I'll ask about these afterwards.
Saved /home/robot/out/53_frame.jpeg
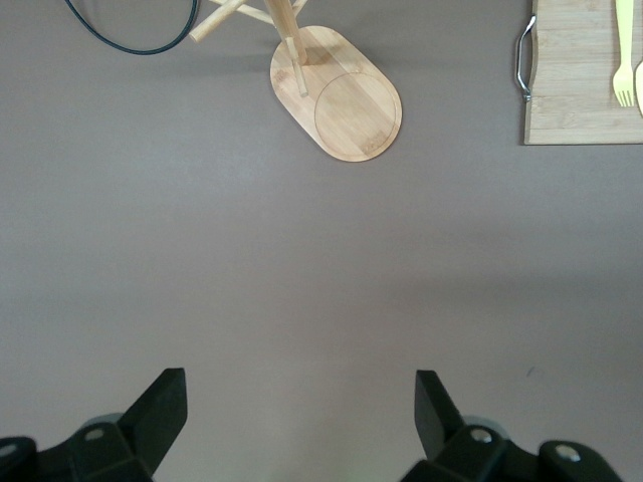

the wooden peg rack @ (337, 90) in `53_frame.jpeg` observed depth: 0.57 m
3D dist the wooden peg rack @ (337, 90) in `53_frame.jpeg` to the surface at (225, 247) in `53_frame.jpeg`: 0.30 m
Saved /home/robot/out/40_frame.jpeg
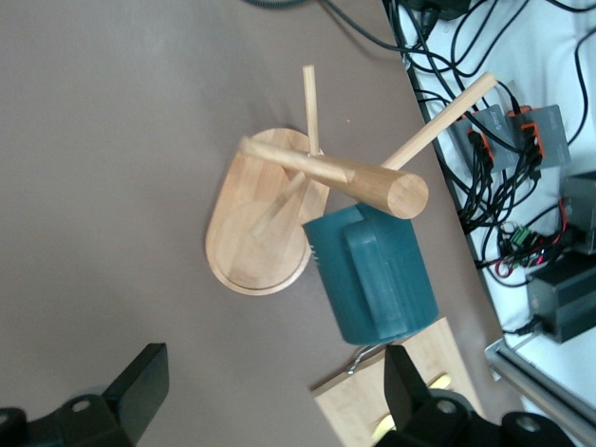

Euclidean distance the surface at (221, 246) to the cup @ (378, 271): 0.27 m
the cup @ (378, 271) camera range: 0.23 m
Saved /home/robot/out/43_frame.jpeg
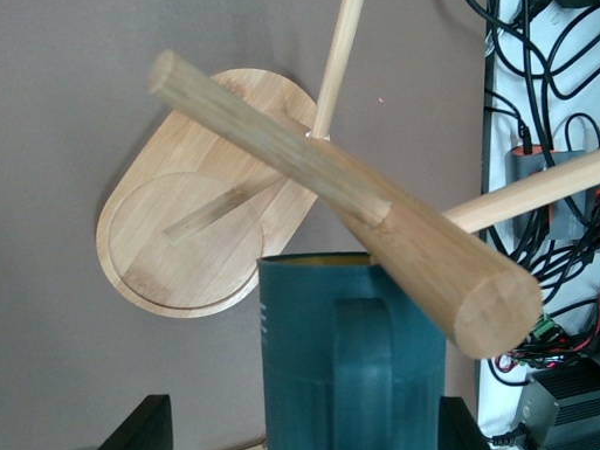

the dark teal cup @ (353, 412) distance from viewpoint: 0.14 m
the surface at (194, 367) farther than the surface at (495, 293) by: 0.33 m
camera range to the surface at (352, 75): 0.37 m
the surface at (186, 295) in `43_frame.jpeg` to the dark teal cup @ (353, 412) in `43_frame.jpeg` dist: 0.28 m
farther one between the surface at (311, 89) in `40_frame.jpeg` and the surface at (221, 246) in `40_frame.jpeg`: the surface at (221, 246) in `40_frame.jpeg`
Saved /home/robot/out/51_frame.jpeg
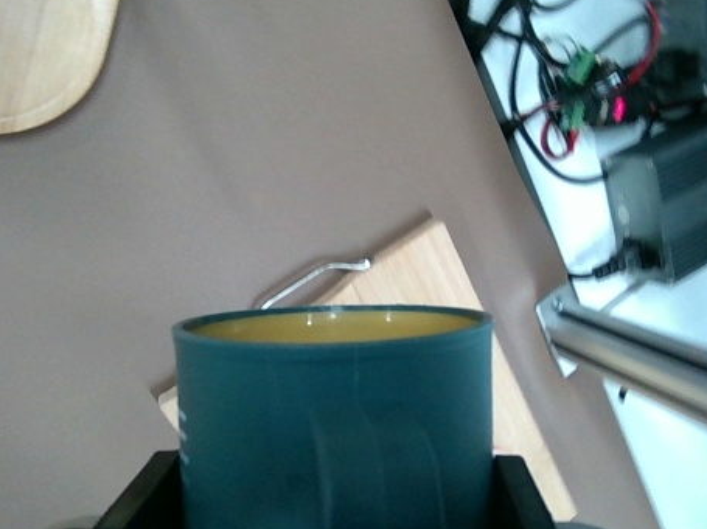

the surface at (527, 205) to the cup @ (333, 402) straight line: 0.42 m
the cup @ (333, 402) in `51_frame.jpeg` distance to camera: 0.11 m
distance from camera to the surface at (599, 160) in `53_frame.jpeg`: 0.57 m
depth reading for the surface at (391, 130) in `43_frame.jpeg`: 0.39 m
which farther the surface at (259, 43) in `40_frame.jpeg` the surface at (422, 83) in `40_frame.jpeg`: the surface at (422, 83) in `40_frame.jpeg`
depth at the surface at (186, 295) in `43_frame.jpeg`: 0.39 m
